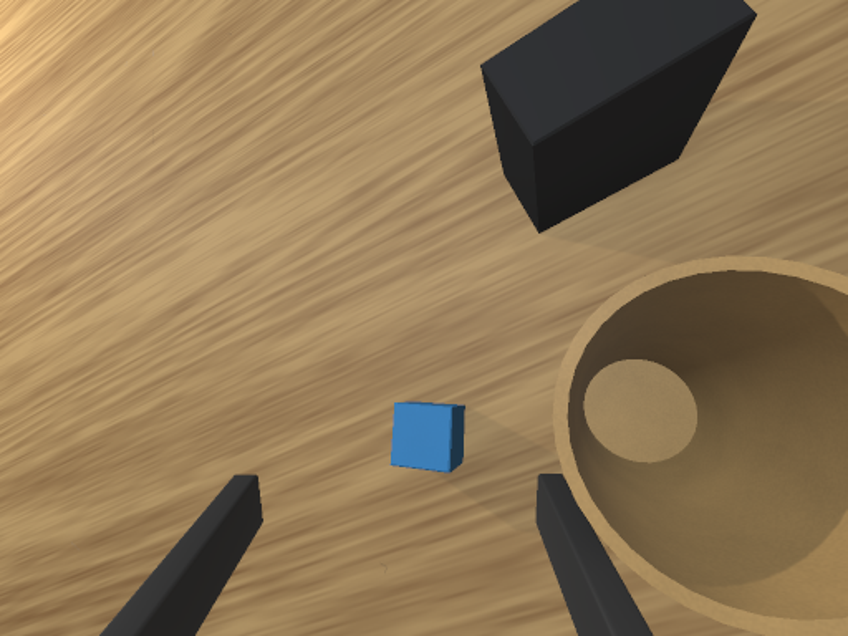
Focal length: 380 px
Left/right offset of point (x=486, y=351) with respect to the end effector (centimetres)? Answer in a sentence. It's 3.6 cm to the right.
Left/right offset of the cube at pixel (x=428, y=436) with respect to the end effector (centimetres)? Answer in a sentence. It's 0.8 cm to the right.
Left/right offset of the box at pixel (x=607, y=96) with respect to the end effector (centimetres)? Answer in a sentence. It's 6.2 cm to the right.
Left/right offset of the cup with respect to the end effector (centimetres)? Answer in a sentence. It's 11.0 cm to the right.
